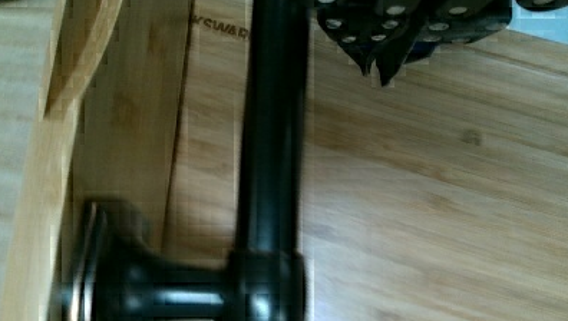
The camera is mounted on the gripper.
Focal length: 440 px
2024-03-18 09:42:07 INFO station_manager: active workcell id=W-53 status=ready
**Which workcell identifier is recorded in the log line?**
The recorded workcell identifier is W-53.

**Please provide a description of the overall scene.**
The photo is a close, slightly blurred view of light wood with visible grain. A dark, glossy bar attached to a post with a round base runs down the left half of the image, beside a wooden edge. Part of a gripper with pointed tips and metal fasteners is visible at the top.

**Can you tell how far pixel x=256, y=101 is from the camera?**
About 156 mm.

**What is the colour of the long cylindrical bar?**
Black.

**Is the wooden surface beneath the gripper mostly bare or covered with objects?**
The wooden surface is mostly bare.

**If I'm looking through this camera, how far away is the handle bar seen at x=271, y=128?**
That's 153 mm.

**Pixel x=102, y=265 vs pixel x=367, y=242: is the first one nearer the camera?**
yes

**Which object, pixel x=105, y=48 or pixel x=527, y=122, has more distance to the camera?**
pixel x=527, y=122

